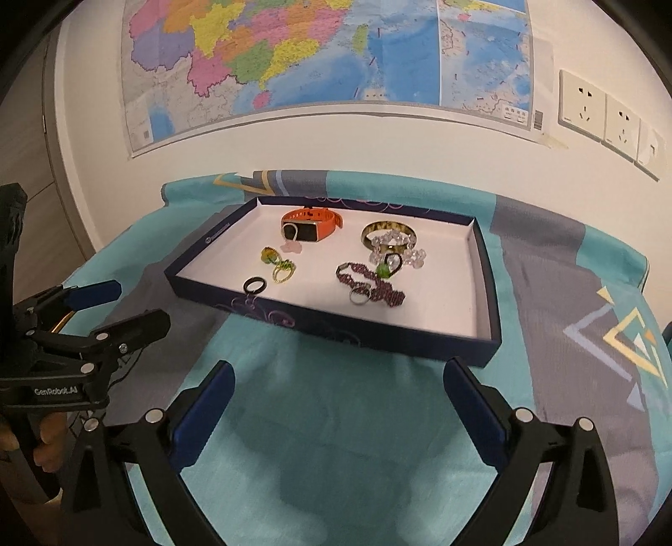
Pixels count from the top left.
how far away is the spot at pixel (x=403, y=343) from the camera in this shot
[millimeters] Just the number.

165

how far away is the spot at pixel (x=334, y=224) from the camera in this shot
[millimeters] Just the number.

298

how far away is the spot at pixel (x=224, y=170) from the camera in this shot
[millimeters] Just the number.

438

